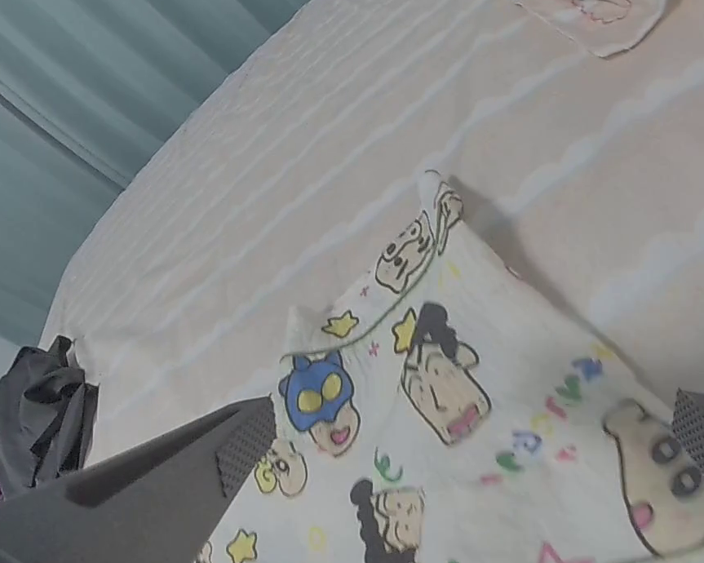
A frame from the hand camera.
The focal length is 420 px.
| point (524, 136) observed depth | 0.219 meters |
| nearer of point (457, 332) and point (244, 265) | point (457, 332) |
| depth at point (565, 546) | 0.120 meters |
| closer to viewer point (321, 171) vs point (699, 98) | point (699, 98) |
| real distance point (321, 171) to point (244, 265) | 0.112 meters |
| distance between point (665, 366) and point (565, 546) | 0.072 meters |
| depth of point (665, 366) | 0.126 meters |
